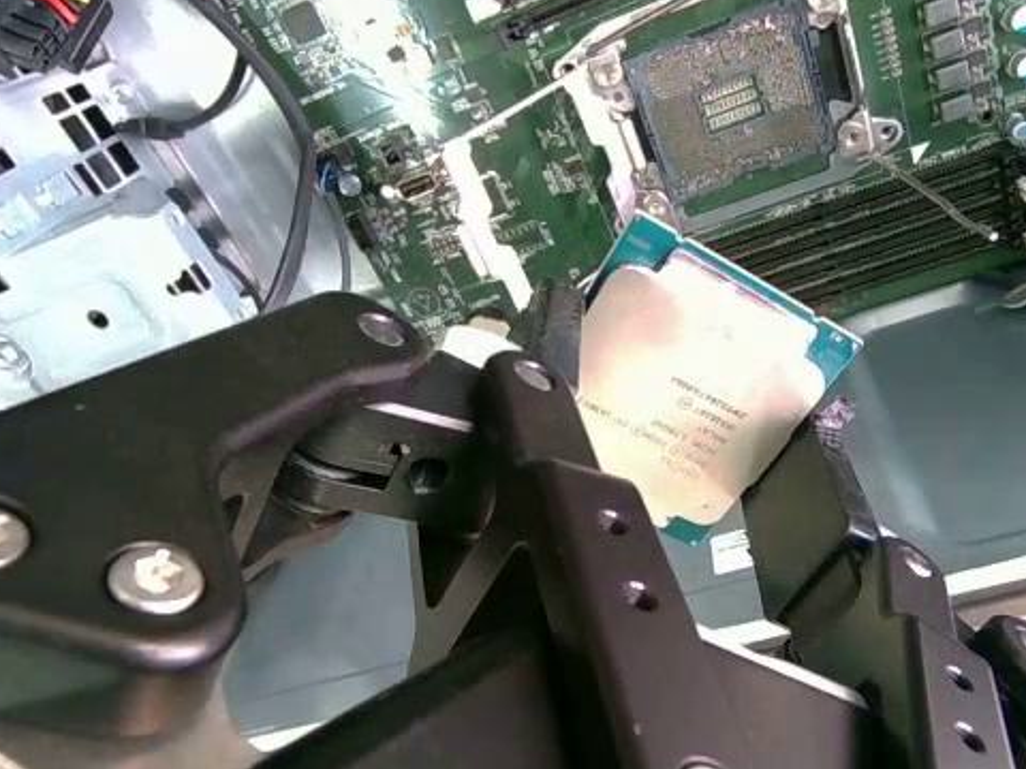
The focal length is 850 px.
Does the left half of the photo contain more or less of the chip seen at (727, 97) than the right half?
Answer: less
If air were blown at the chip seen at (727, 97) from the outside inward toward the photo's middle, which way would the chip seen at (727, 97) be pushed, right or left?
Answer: left
